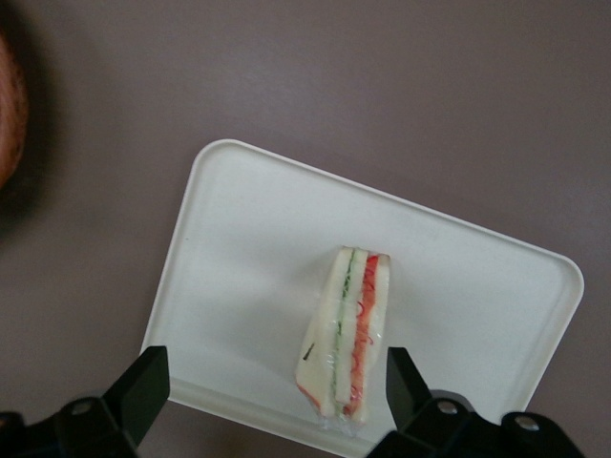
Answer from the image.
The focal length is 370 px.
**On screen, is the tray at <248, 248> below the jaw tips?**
No.

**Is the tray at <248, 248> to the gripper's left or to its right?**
The answer is left.

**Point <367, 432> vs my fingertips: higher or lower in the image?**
Point <367, 432> is lower in the image.

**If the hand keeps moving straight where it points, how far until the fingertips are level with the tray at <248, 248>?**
192 millimeters more.

